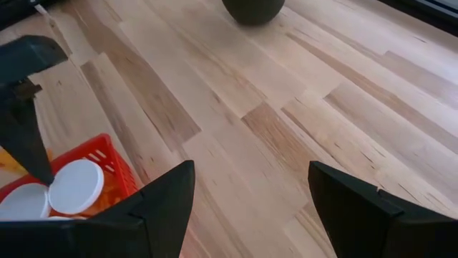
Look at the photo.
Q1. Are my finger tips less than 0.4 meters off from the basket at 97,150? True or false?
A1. true

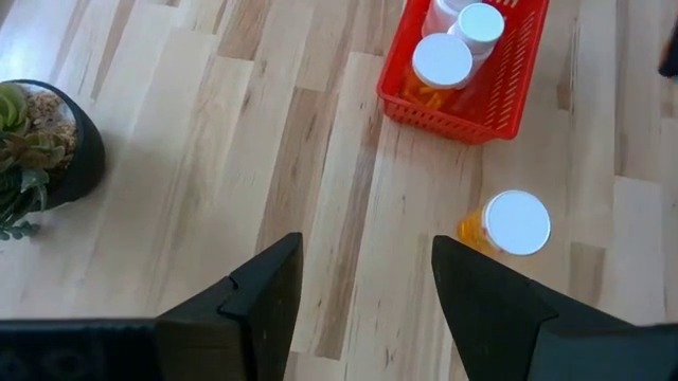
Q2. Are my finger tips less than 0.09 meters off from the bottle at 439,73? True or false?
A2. false

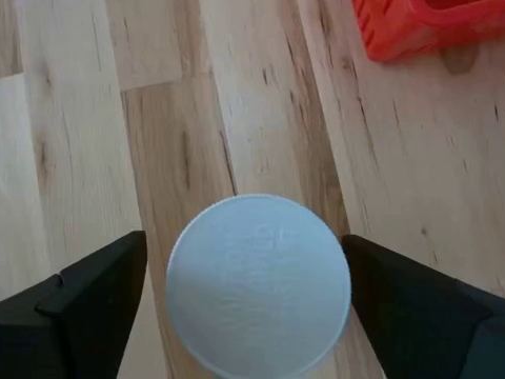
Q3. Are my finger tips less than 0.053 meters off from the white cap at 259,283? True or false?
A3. true

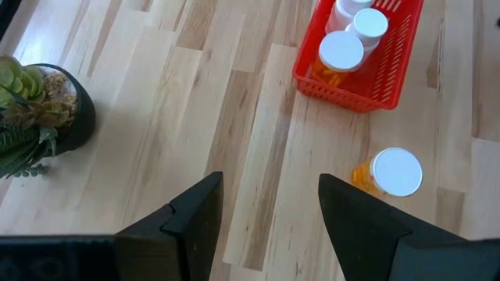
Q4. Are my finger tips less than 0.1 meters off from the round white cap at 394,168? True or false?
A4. false

